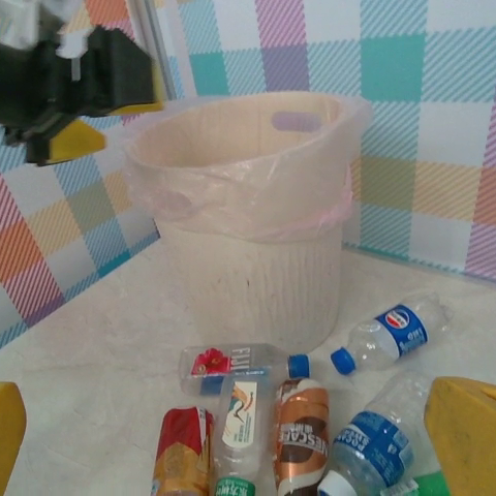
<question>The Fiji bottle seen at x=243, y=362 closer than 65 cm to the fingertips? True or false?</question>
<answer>true</answer>
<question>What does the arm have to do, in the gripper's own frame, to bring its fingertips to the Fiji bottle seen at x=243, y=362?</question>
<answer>2.9 cm to the right; 26.9 cm down; 31.5 cm forward</answer>
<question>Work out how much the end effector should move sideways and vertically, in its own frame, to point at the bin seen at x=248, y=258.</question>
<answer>3.1 cm to the right; 13.1 cm down</answer>
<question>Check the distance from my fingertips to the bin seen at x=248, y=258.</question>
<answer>around 34.9 cm</answer>
